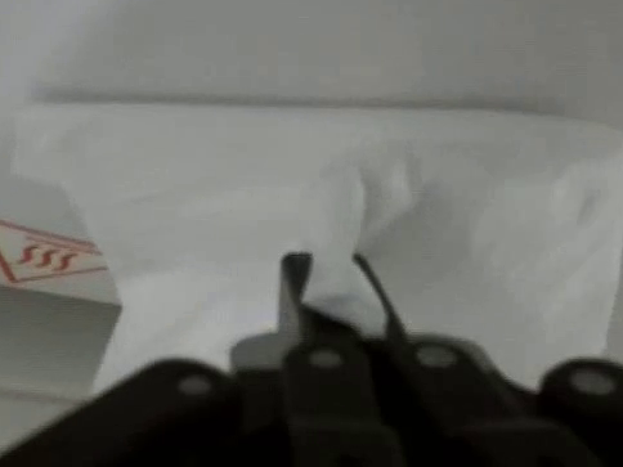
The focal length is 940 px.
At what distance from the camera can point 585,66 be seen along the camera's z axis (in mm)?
190

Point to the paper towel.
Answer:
[424,224]

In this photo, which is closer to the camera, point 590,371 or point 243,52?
point 590,371

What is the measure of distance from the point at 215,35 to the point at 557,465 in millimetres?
100

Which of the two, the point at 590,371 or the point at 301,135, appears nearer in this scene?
the point at 590,371

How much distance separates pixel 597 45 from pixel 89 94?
0.317 feet

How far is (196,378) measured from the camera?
0.12m

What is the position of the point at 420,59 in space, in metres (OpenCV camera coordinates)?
(0.020, -0.033, 0.183)

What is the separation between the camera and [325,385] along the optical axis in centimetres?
12.3

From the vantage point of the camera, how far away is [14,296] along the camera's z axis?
335 millimetres

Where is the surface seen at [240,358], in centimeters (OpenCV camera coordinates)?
(-1.1, 1.9, 14.2)

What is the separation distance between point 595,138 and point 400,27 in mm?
58

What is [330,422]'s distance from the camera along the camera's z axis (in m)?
0.11

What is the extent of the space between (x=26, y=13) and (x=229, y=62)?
0.04m

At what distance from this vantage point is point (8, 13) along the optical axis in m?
0.19

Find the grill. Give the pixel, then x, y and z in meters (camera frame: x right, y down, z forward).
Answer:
[465, 18], at (0.026, -0.038, 0.172)

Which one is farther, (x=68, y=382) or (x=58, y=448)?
(x=68, y=382)

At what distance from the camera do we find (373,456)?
0.335 feet

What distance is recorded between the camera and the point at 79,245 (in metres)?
0.26
